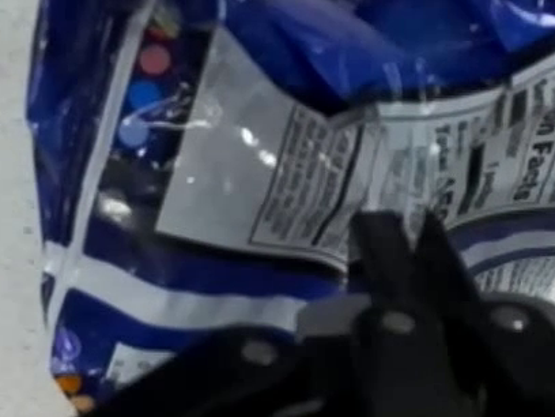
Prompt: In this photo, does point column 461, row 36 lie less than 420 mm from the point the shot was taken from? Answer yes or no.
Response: Yes.

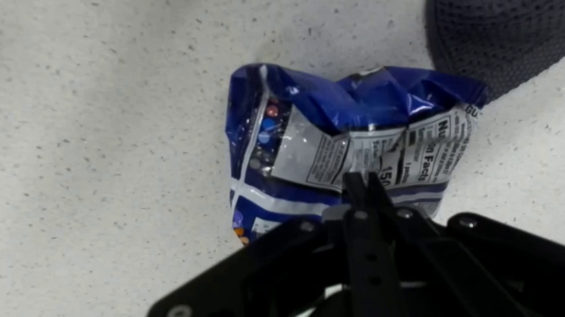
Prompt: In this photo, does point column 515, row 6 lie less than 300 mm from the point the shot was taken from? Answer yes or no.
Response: Yes.

